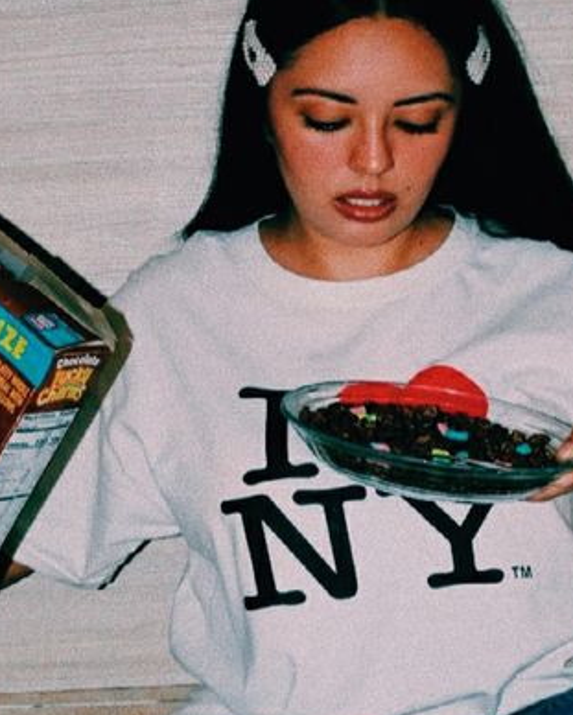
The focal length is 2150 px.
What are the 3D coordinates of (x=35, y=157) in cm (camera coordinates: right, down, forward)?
(-20, -16, 171)

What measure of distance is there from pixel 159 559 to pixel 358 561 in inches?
12.7

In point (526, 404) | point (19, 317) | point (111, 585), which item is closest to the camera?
point (19, 317)

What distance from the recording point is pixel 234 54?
1.64m

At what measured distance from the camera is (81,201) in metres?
1.72

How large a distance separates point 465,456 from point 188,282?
34cm

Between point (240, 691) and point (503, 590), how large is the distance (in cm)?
20

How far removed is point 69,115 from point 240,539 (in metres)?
0.41

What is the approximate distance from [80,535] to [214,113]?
0.37 m

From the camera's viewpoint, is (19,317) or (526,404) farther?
(526,404)

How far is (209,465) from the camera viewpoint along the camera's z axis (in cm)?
151

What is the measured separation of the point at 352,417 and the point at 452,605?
178mm

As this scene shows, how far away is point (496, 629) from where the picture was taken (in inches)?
56.8

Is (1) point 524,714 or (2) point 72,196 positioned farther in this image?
(2) point 72,196

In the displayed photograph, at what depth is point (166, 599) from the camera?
5.74 ft

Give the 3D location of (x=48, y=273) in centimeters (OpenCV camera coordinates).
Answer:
(-14, -5, 129)

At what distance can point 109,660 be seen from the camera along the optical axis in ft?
5.75

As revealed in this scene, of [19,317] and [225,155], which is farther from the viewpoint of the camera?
[225,155]

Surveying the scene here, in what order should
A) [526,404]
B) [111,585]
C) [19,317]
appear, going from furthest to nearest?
[111,585], [526,404], [19,317]

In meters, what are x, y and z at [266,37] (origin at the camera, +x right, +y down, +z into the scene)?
(-0.01, -0.23, 1.55)

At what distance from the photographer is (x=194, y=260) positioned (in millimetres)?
1587

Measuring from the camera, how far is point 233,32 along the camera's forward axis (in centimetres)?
170

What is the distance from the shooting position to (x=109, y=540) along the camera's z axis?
1.55 m
